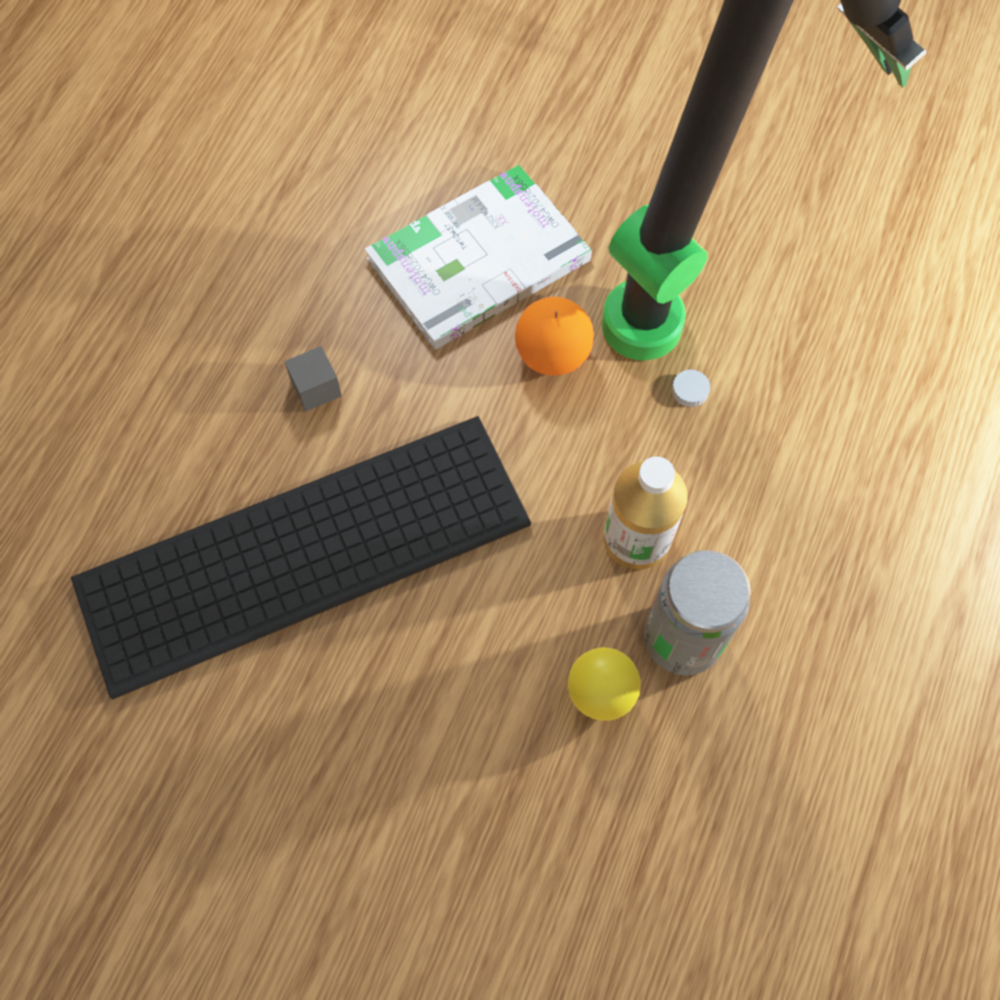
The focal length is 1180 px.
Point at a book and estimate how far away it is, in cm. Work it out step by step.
Pixel: (477, 256)
Edges: (398, 300), (555, 209)
Apparent size = sqrt((555 - 398)**2 + (300 - 209)**2) = 181 px
True size ~ 20.8 cm
Depth = focal length * true size / apparent size = 1180 * 20.8 / 181 = 135.6 cm
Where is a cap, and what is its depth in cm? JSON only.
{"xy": [690, 388], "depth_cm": 123.9}
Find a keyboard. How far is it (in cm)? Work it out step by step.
Pixel: (296, 555)
Edges: (90, 638), (503, 467)
Apparent size = sqrt((503 - 90)**2 + (638 - 467)**2) = 447 px
True size ~ 43.2 cm
Depth = focal length * true size / apparent size = 1180 * 43.2 / 447 = 114.0 cm
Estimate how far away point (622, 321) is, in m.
1.243
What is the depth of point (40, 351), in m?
1.264
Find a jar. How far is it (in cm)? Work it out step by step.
Pixel: (696, 612)
Edges: (659, 588), (732, 636)
Apparent size = sqrt((732 - 659)**2 + (636 - 588)**2) = 87 px
True size ~ 7.4 cm
Depth = focal length * true size / apparent size = 1180 * 7.4 / 87 = 100.4 cm
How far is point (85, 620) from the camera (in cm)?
113.3
